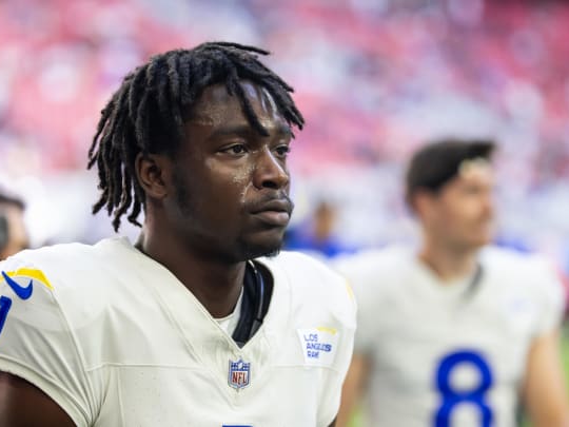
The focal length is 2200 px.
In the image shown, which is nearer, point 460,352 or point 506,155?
point 460,352

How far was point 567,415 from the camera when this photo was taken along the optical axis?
22.8 feet

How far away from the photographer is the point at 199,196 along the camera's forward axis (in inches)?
147

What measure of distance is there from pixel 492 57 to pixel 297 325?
120 feet

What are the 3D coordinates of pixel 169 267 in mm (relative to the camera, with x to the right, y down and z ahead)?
(-204, 95, 3884)

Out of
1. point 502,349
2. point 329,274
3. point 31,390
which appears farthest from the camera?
point 502,349

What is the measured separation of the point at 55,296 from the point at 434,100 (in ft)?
113

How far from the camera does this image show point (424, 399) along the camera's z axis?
23.1ft

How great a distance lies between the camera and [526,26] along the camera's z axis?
4201 cm

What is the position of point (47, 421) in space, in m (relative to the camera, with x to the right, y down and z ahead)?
(-0.37, 0.32, 3.43)

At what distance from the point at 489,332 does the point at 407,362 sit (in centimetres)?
31

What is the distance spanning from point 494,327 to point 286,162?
347cm

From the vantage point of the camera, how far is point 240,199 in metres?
3.68

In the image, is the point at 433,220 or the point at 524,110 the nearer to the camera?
the point at 433,220

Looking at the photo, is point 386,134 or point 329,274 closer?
point 329,274

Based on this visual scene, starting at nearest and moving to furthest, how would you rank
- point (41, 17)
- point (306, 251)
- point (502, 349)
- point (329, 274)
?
point (329, 274)
point (502, 349)
point (306, 251)
point (41, 17)

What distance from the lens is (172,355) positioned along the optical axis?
366 cm

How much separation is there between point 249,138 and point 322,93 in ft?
104

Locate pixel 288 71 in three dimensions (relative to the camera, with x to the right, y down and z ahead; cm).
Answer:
(6, -225, 3479)

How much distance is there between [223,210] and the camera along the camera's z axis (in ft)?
12.1

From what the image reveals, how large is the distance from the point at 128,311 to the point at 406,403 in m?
3.53

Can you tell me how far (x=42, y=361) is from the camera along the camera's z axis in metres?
3.44

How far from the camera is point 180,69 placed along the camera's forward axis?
3.80 m
